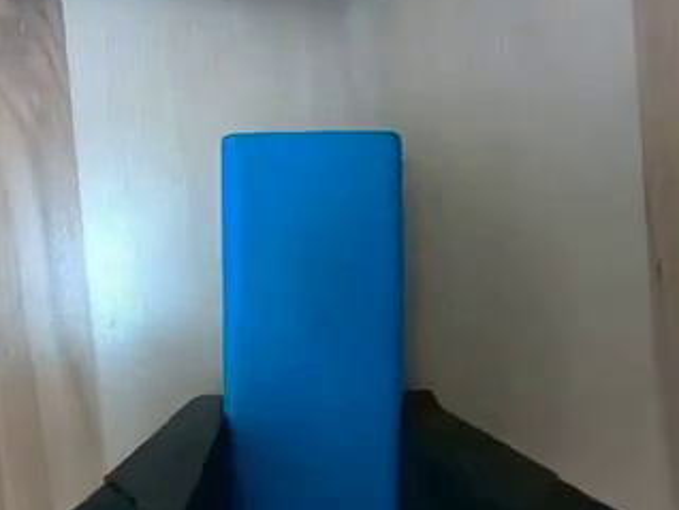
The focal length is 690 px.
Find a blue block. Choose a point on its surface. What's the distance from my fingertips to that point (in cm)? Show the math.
Where the fingertips would meet: at (307, 428), depth ≈ 11.0 cm
Blue block: at (310, 182), depth ≈ 8.7 cm
Forward = object depth - fingertip depth = 8.7 - 11.0 = -2.3 cm
Right of the fingertips ≈ -0.2 cm
Down from the fingertips ≈ -3.5 cm
Total distance = √(forward² + right² + down²) = √((-2.3)² + (-0.2)² + (-3.5)²) = 4.2 cm
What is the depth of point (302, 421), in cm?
8.9
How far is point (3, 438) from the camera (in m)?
0.103
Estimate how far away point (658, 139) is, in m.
0.095
